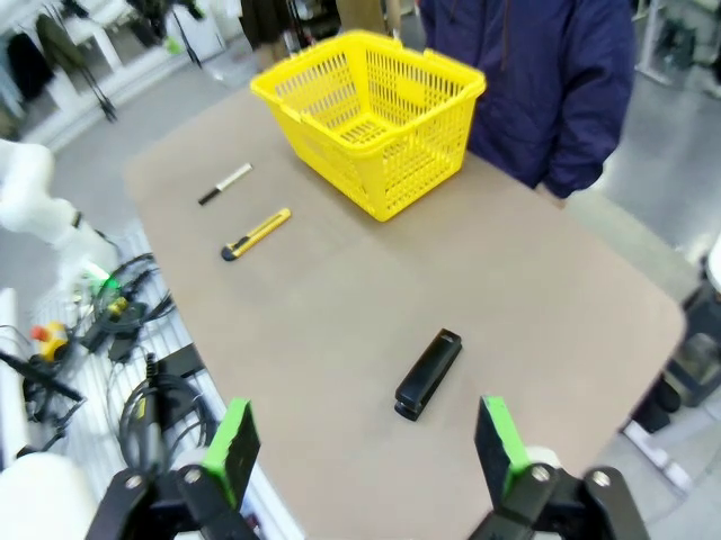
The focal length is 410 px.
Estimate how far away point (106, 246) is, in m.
0.923
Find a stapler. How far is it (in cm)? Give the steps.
Position in the image: (428, 374)
Edges: (400, 414), (452, 333)
Apparent span = sqrt((452 - 400)**2 + (414 - 333)**2) = 96 px
Actual span ~ 12.0 cm
Depth = focal length * actual span / apparent span = 410 * 12.0 / 96 = 51.2 cm
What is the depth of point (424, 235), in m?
0.640
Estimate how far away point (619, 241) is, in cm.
161.4
